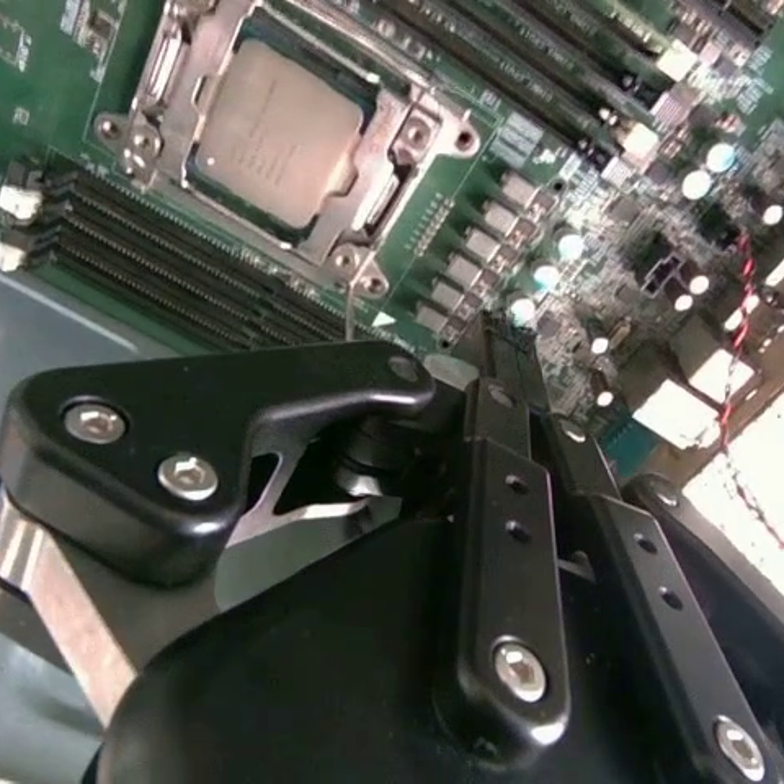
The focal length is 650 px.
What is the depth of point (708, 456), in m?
0.21
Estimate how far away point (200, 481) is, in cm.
7.2
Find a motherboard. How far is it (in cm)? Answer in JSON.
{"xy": [26, 49], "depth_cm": 18.9}
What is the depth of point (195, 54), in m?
0.18
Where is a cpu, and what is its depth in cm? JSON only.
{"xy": [280, 133], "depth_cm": 18.9}
